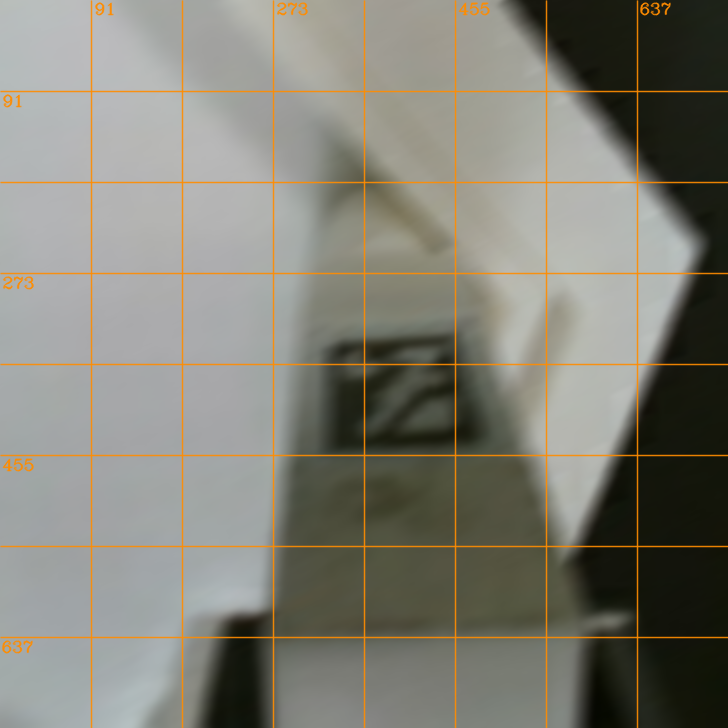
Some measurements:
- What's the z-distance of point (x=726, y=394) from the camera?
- About 16.1 cm from the camera.
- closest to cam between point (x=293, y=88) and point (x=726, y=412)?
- The closer one is point (x=293, y=88).
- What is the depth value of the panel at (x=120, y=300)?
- Approximately 13.6 cm.
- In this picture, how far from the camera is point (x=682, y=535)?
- Around 17.1 cm.
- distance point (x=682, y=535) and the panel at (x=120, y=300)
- About 16.1 cm.
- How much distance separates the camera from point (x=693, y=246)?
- That's 12.2 cm.
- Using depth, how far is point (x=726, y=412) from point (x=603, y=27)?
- They're about 7.6 cm apart.
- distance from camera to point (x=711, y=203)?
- The depth is 14.8 cm.
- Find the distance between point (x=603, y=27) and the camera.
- Looks like 13.4 cm.
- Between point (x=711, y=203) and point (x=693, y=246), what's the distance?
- 3.4 cm
